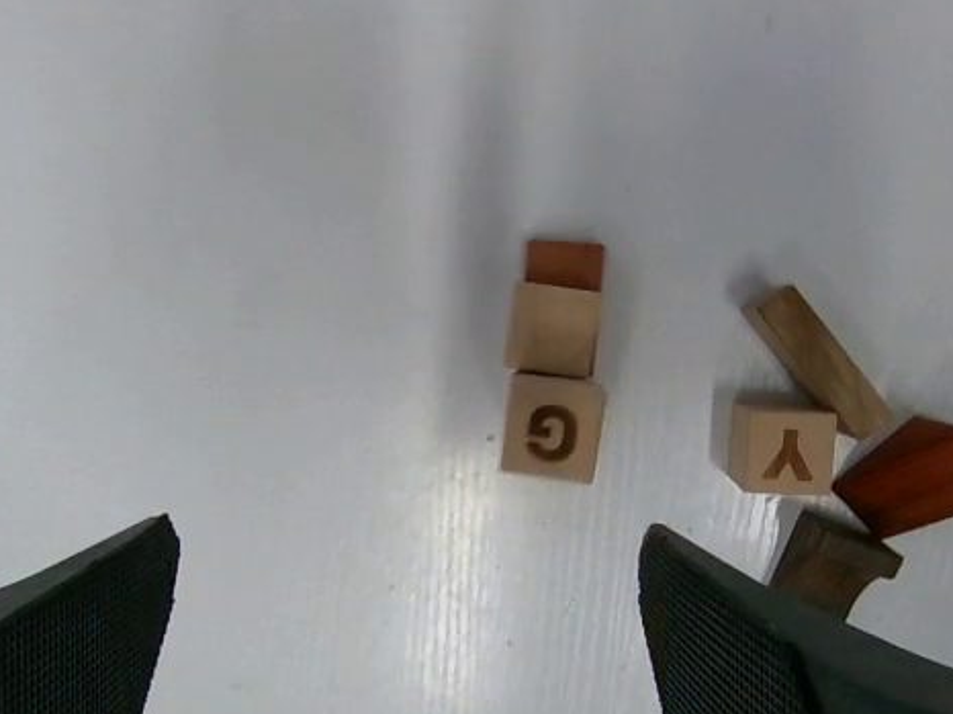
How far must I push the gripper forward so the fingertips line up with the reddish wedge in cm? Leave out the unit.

8.7

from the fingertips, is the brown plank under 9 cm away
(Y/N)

N

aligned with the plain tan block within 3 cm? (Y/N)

N

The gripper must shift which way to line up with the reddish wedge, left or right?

right

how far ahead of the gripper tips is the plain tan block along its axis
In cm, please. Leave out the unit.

12.0

